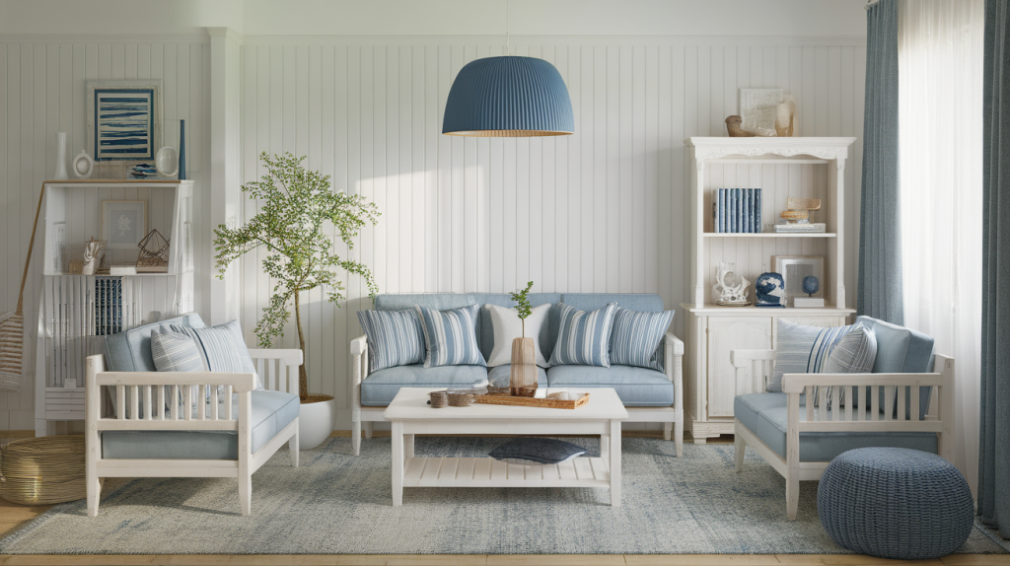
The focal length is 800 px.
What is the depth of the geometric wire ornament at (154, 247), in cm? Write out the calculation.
Edges: (154, 228), (154, 272)
Real size ≈ 26.8 cm
Size in the image = 272 − 228 = 44 px
Depth = focal length × real size / size in the image = 800 × 26.8 / 44 = 487.3 cm
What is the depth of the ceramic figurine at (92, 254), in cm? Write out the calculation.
Edges: (96, 239), (84, 275)
Real size ≈ 22.4 cm
Size in the image = √((96 − 84)² + (275 − 239)²) = 38 px
Depth = focal length × real size / size in the image = 800 × 22.4 / 38 = 471.6 cm
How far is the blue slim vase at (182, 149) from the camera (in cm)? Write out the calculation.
Edges: (181, 119), (181, 179)
Real size ≈ 37.3 cm
Size in the image = 179 − 119 = 60 px
Depth = focal length × real size / size in the image = 800 × 37.3 / 60 = 497.3 cm
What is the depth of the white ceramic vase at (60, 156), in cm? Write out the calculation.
Edges: (61, 132), (61, 180)
Real size ≈ 29.8 cm
Size in the image = 180 − 132 = 48 px
Depth = focal length × real size / size in the image = 800 × 29.8 / 48 = 496.7 cm
